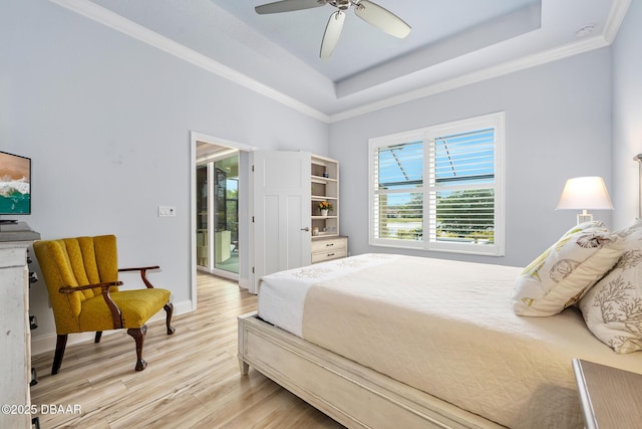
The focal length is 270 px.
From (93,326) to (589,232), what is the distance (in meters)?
2.92

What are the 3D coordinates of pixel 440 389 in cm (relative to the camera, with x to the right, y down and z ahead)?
(48, 70, 110)

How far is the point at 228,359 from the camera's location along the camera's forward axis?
6.95 ft

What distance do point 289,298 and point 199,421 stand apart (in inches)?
31.0

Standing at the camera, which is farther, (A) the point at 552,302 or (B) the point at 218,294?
(B) the point at 218,294

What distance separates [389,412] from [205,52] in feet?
11.9

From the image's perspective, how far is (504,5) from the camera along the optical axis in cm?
259

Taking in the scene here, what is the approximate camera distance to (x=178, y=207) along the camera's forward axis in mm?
3008

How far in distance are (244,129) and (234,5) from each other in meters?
1.37

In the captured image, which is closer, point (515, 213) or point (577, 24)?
point (577, 24)

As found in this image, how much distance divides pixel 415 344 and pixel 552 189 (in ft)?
9.44

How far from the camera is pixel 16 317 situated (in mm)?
1169

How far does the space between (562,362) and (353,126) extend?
4234 millimetres

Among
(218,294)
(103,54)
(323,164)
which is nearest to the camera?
(103,54)

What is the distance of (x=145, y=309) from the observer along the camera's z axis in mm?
2033

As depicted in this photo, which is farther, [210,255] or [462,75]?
[210,255]

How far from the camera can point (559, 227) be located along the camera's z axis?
2.93 metres

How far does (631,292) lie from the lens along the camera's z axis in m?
0.90

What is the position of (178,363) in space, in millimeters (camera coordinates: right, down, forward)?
(-1075, 1116, 2061)

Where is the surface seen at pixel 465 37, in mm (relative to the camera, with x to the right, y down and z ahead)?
(1573, -1915, 2973)

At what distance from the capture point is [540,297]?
1126 mm

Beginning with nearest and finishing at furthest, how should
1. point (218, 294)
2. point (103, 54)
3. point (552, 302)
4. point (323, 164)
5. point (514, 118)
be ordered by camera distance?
point (552, 302) < point (103, 54) < point (514, 118) < point (218, 294) < point (323, 164)

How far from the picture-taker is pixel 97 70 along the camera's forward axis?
2465 mm
